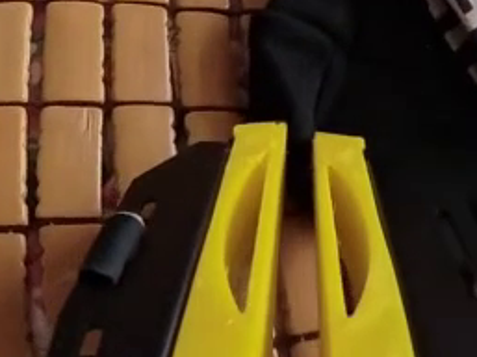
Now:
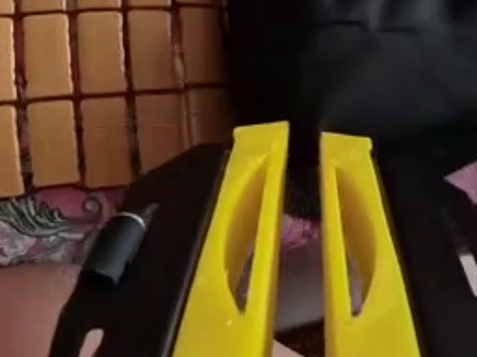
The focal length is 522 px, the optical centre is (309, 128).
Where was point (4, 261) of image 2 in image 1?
out of view
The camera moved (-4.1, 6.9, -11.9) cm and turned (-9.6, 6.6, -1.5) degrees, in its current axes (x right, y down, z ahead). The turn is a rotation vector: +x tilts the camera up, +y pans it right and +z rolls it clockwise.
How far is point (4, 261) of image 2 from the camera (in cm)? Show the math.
Match in image 1: out of view, so can't triangulate
Depth ~ 23.6 cm
